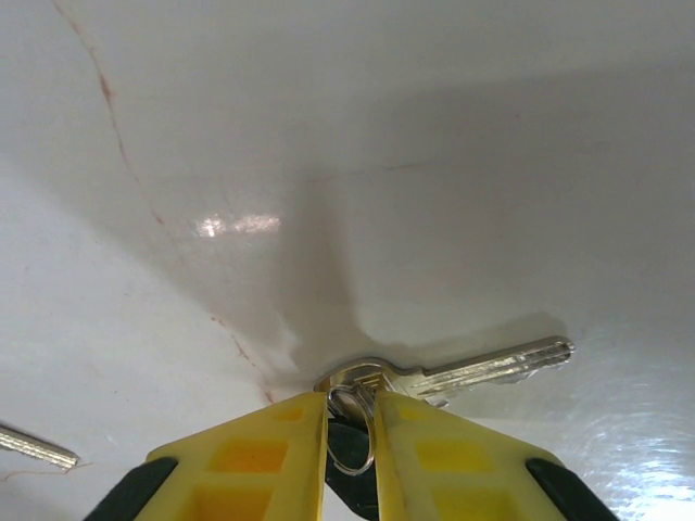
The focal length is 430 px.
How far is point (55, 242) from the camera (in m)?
0.086
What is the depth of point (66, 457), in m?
0.136
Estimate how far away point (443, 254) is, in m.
0.074
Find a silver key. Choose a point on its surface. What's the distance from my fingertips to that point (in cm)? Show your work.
Where the fingertips would meet: at (351, 413), depth ≈ 9.4 cm
Silver key: at (507, 366), depth ≈ 8.5 cm
Forward = object depth - fingertip depth = 8.5 - 9.4 = -0.9 cm
Right of the fingertips ≈ 3.1 cm
Down from the fingertips ≈ -1.2 cm
Distance = √(forward² + right² + down²) = √((-0.9)² + 3.1² + (-1.2)²) = 3.4 cm
